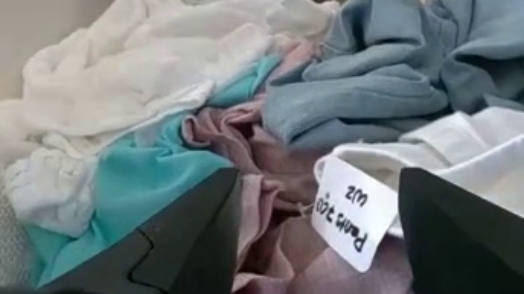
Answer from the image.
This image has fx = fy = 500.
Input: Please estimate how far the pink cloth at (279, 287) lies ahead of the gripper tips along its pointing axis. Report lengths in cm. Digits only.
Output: 7.0
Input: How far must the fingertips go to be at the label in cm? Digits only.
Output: 9.3
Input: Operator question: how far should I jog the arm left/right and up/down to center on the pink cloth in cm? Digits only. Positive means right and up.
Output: -1.2, -8.4
